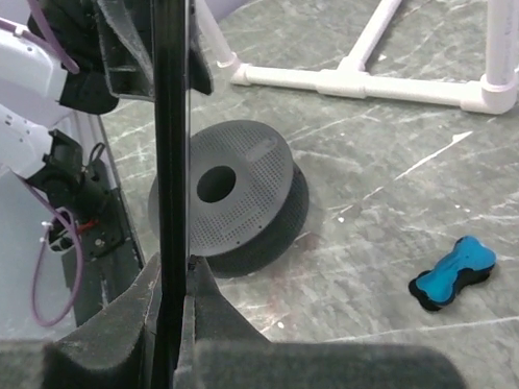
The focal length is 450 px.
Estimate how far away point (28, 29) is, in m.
0.47
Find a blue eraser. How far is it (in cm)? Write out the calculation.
Location: (455, 271)
Endpoints: (420, 305), (486, 247)
Span in the image = sqrt((486 - 420)^2 + (305 - 247)^2) = 88 px
Actual span: about 8.2 cm
Distance = focal length * actual span / span in the image = 450 * 8.2 / 88 = 41.9 cm
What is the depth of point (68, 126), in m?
0.93
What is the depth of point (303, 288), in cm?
51.5
